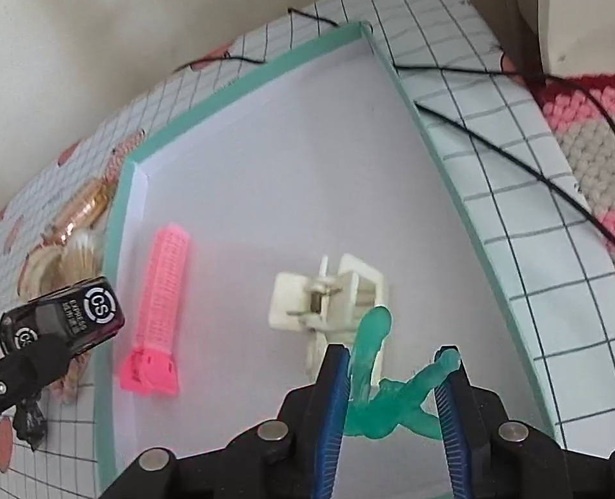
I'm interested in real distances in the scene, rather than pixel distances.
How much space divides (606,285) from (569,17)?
0.14 meters

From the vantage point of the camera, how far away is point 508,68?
212 mm

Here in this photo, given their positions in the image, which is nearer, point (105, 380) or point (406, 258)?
point (406, 258)

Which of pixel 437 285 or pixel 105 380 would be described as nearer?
pixel 437 285

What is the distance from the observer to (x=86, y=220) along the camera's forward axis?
34.8 centimetres

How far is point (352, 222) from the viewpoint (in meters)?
0.21

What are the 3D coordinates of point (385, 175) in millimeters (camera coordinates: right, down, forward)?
(42, -40, 210)

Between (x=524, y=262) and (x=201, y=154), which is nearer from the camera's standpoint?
(x=524, y=262)

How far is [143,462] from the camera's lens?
70mm

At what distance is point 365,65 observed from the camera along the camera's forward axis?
0.863 ft

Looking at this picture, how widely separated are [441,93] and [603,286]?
15.5 centimetres

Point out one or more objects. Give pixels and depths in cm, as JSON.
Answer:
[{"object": "pink hair roller", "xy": [161, 294], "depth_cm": 22.4}]

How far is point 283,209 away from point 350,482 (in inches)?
6.01

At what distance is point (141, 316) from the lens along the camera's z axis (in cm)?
22.1

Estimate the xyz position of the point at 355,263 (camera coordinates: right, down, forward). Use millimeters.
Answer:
(19, 6, 159)

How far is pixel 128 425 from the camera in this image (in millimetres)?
216

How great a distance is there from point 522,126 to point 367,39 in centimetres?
13.5

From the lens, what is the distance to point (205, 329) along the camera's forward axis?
0.22 metres
